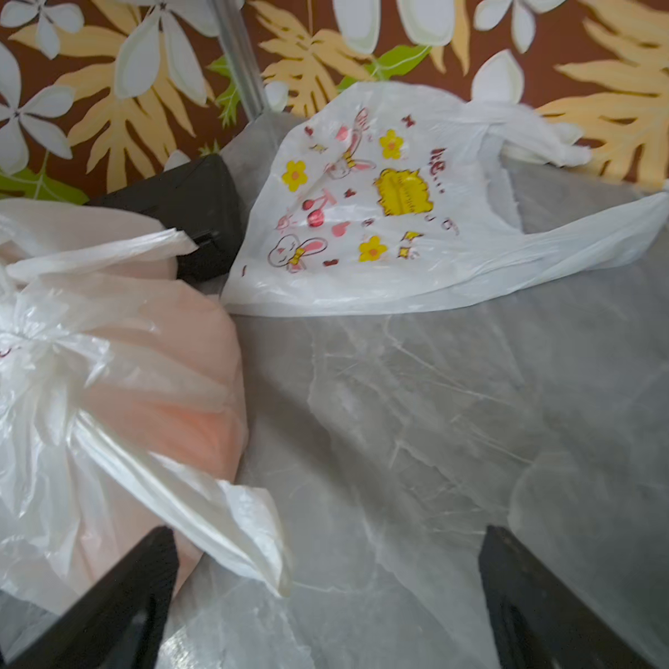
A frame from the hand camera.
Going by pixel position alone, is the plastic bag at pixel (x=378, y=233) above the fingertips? Yes.
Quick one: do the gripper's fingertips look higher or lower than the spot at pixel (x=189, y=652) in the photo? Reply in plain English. The gripper's fingertips are higher in the photo.
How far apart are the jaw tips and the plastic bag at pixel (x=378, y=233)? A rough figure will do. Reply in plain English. It measures 411 mm.
